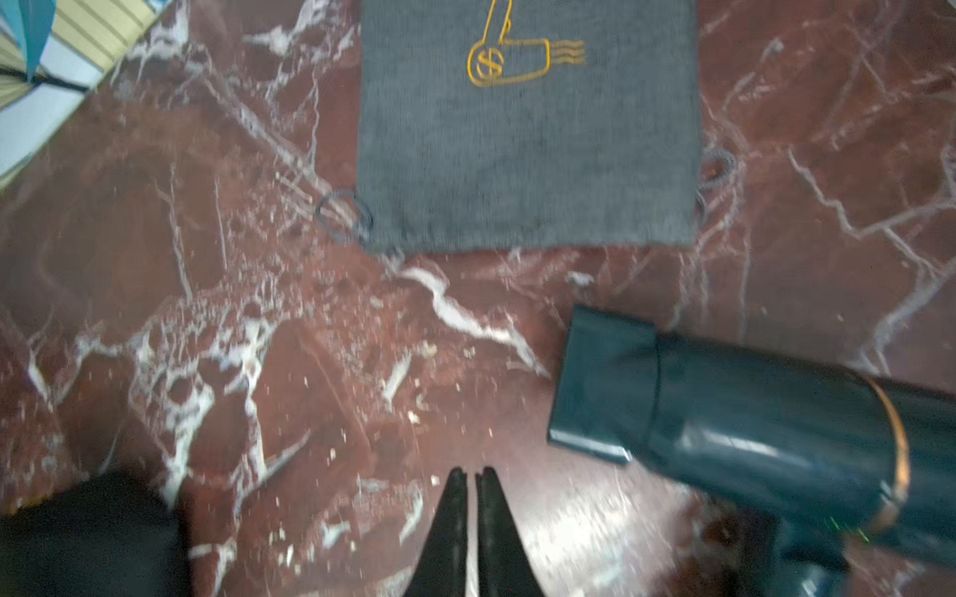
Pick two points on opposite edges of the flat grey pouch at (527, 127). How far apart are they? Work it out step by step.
Physical size ≈ 20.6 cm
Edges: (358, 127), (701, 127)
Size in pixels = 701 - 358 = 343 px
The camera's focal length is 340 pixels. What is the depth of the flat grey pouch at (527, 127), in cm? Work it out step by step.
Depth = focal length · physical size / size in pixels = 340 · 20.6 / 343 = 20.4 cm
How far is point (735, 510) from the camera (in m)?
0.19
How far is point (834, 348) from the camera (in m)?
0.18
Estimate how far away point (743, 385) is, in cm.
13.9
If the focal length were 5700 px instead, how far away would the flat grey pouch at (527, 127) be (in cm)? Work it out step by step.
Depth = focal length · physical size / size in pixels = 5700 · 20.6 / 343 = 342.3 cm
